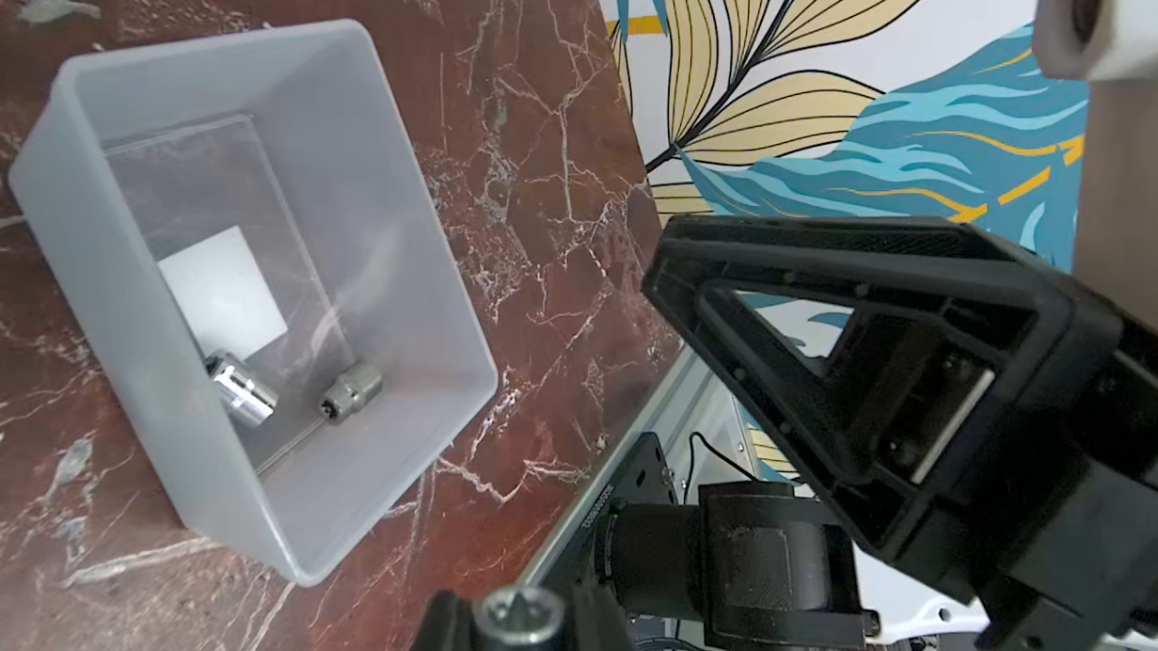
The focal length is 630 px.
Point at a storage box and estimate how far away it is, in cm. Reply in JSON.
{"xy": [196, 138], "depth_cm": 24.8}
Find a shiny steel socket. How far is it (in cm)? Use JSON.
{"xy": [252, 402], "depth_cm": 23.0}
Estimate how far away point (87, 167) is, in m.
0.15
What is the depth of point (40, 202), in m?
0.18
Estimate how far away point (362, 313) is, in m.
0.28
